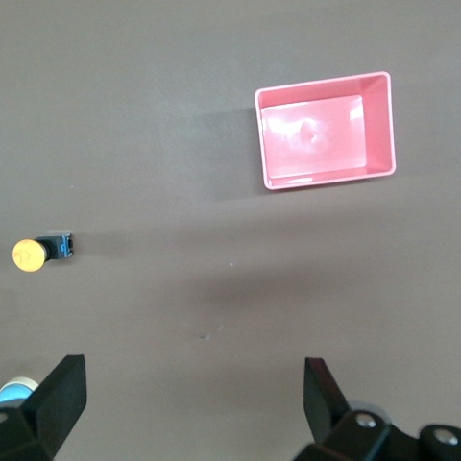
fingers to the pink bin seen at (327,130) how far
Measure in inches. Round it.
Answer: 15
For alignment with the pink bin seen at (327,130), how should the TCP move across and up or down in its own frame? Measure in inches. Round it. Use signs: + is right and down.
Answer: 6, -6
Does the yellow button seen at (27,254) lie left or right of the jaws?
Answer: left
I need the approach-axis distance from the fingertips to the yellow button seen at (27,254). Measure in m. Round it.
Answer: 0.27
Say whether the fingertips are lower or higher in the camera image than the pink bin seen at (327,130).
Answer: lower
